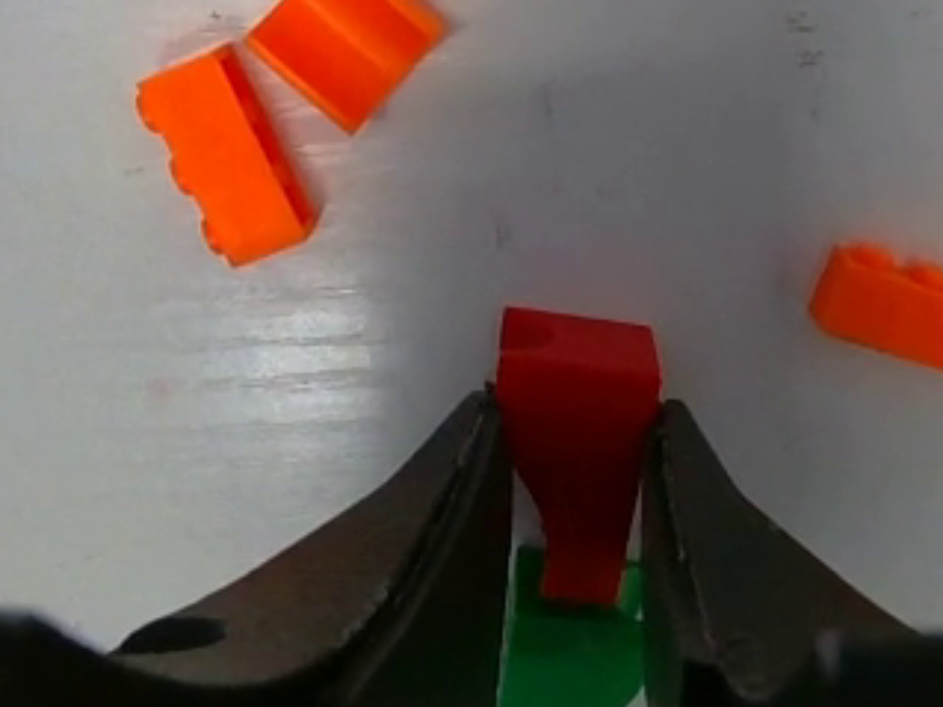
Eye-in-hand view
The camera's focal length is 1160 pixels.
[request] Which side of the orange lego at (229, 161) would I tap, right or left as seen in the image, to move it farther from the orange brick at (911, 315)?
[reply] right
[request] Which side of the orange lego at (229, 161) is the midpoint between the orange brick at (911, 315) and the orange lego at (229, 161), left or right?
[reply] right
